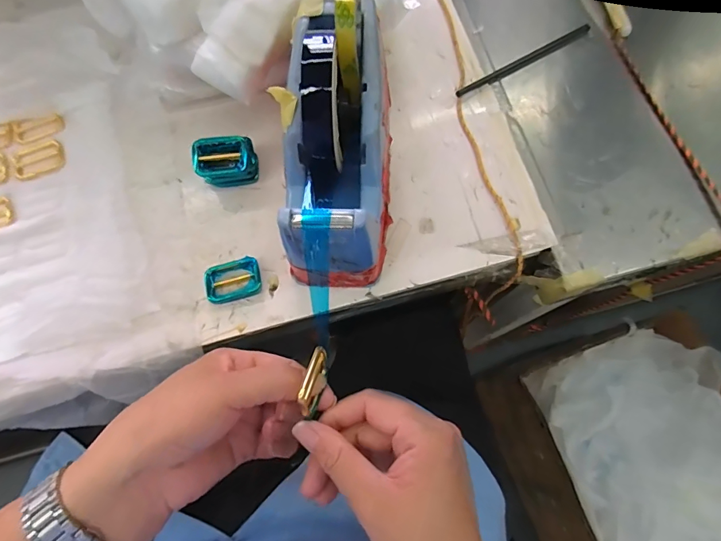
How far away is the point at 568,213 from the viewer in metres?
0.350

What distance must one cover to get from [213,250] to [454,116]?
0.242 metres

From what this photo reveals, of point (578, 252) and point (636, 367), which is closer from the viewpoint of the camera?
point (578, 252)

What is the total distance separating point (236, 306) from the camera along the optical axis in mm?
347

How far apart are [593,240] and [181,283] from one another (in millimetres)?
336

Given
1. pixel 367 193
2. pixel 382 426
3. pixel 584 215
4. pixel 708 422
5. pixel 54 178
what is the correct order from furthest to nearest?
1. pixel 708 422
2. pixel 54 178
3. pixel 584 215
4. pixel 367 193
5. pixel 382 426

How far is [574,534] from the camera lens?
2.239 feet

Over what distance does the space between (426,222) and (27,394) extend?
1.108 feet

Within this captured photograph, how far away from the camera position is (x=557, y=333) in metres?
0.943

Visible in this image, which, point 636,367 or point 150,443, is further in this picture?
point 636,367

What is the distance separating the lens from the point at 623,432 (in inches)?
26.20

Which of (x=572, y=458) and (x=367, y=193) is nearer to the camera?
(x=367, y=193)

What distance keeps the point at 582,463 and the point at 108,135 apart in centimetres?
77.5

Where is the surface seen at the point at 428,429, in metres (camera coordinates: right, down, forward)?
(0.041, 0.095, 0.254)

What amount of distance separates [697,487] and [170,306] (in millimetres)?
748

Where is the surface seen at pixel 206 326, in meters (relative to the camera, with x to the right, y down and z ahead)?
(-0.123, 0.045, 0.341)

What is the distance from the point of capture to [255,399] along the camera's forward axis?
264 mm

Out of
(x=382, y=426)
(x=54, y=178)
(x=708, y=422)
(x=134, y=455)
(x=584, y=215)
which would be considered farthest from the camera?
(x=708, y=422)

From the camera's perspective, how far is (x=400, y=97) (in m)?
0.398

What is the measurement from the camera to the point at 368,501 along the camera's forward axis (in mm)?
249

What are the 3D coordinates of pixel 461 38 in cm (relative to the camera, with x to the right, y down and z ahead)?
(9.5, -21.8, 40.2)

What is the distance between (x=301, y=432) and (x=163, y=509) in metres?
0.086

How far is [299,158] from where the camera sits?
30.5 cm
